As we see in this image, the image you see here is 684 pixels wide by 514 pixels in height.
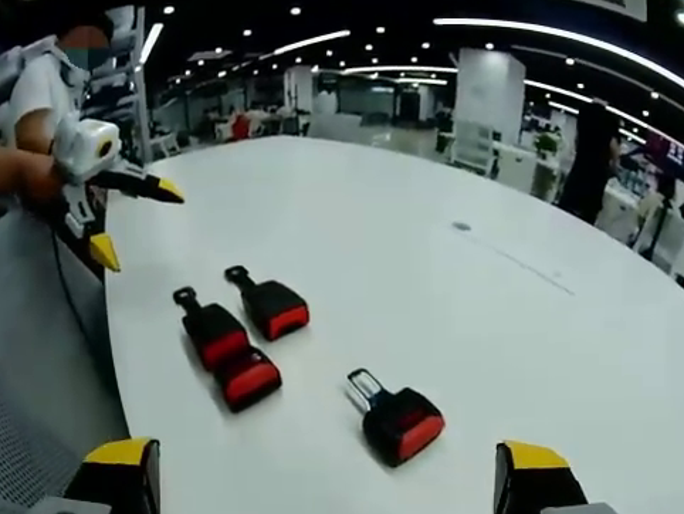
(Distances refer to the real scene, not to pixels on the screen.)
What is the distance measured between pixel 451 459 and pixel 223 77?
22.225ft

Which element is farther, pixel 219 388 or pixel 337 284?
pixel 337 284

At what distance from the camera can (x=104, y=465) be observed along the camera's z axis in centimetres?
5.7

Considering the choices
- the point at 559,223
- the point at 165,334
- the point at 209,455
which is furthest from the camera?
the point at 559,223

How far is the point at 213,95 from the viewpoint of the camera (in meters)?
5.174

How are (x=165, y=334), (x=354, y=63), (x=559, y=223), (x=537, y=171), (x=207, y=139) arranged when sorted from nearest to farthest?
(x=165, y=334) < (x=559, y=223) < (x=537, y=171) < (x=207, y=139) < (x=354, y=63)

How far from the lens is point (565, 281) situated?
1.440ft

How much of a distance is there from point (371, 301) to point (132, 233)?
0.530 meters

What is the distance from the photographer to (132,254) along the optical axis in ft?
1.494

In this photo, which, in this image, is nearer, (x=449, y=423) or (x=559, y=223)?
(x=449, y=423)

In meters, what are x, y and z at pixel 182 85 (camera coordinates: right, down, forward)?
(-3.066, -3.612, 4.765)

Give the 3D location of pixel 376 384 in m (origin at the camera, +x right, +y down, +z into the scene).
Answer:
(0.033, 0.112, 0.250)

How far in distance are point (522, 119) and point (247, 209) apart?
538.3 cm

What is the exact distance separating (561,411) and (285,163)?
1.053m

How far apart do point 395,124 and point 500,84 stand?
7.326 ft

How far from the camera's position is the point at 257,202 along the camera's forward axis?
0.673 metres

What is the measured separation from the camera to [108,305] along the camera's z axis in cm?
32.6

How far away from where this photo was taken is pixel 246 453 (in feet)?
0.609

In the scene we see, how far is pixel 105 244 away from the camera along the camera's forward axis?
0.264m

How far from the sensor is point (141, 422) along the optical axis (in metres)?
0.191

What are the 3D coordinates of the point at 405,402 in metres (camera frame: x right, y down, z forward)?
(0.051, 0.110, 0.209)

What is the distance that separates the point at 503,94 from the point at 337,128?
13.562 feet
